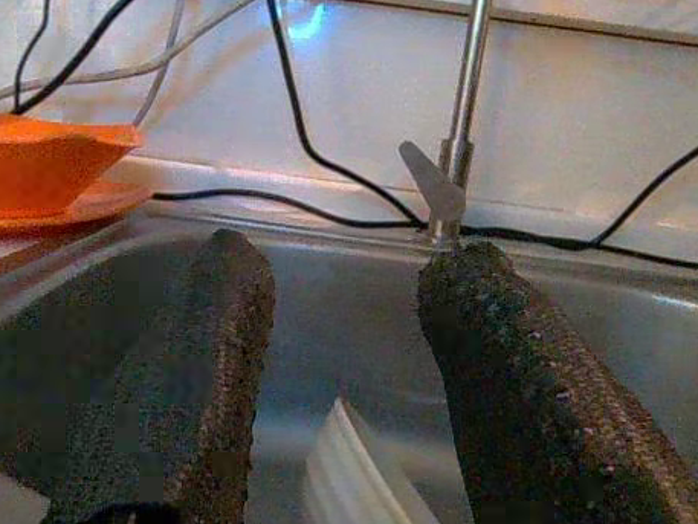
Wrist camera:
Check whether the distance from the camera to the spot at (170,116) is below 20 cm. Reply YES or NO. NO
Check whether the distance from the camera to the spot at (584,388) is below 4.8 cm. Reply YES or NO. NO
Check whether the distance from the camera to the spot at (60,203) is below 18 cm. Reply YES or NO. NO
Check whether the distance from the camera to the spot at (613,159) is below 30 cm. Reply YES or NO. NO
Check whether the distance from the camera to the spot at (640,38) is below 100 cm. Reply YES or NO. YES
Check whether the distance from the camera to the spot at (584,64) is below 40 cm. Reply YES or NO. NO
